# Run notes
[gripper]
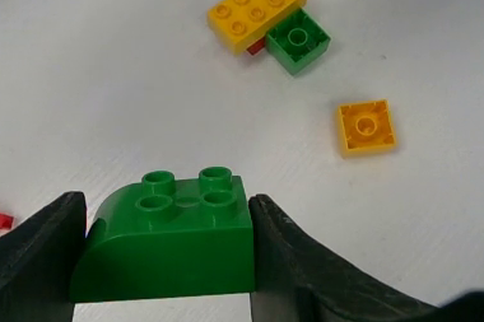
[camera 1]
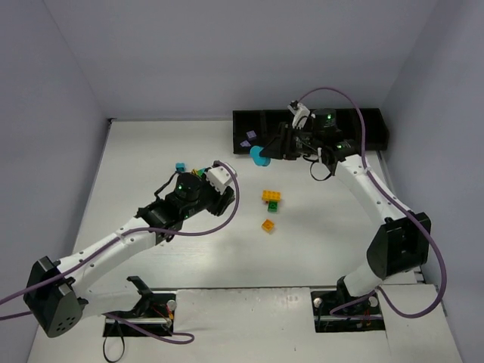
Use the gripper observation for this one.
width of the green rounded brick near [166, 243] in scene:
0.041 meters
